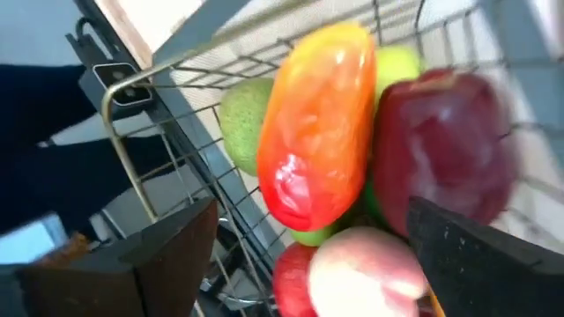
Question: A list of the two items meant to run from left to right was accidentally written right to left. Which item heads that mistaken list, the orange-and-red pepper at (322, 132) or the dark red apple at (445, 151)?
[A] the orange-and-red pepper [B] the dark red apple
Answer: [B] the dark red apple

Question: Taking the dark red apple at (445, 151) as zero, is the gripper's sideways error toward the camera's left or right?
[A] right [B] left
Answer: [B] left

